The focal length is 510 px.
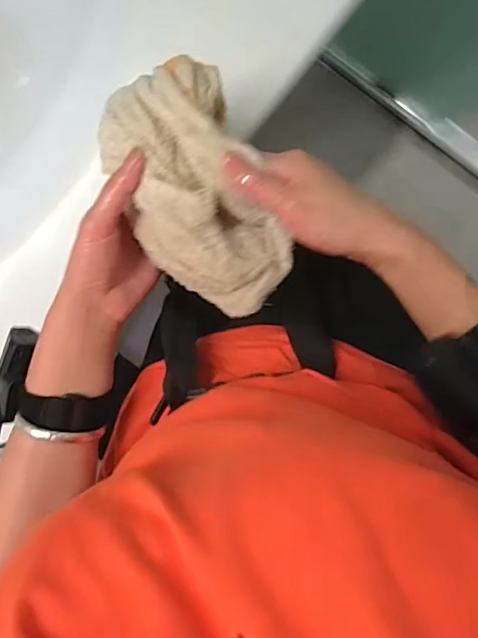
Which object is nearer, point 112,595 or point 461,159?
point 112,595

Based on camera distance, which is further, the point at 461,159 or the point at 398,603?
the point at 461,159

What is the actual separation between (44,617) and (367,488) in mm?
113

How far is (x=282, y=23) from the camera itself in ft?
1.58

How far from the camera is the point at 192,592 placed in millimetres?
184

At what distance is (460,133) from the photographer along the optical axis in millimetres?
1426

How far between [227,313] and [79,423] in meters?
0.13

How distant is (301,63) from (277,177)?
0.769ft

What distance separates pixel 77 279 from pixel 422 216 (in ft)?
4.33

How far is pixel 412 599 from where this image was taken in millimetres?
162

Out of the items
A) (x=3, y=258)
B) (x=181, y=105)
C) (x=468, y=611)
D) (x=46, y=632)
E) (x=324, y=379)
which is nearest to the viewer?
(x=468, y=611)

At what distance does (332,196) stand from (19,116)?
54.4cm

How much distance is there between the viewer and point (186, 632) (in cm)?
17.8

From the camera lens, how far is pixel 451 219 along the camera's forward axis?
56.73 inches

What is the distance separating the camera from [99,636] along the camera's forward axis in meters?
0.18

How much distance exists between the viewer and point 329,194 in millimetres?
321

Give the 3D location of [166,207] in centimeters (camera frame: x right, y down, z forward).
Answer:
(-4.7, -7.4, 32.2)

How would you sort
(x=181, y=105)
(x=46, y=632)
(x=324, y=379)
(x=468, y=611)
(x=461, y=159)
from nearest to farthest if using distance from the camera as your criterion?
1. (x=468, y=611)
2. (x=46, y=632)
3. (x=181, y=105)
4. (x=324, y=379)
5. (x=461, y=159)

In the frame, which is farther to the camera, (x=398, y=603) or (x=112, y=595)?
(x=112, y=595)

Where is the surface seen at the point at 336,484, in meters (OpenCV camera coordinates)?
(0.031, 0.052, 0.189)

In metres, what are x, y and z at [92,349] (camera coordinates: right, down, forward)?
(-0.103, 0.018, 0.363)

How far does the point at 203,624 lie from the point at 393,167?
1444 millimetres

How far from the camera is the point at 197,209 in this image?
0.32 metres
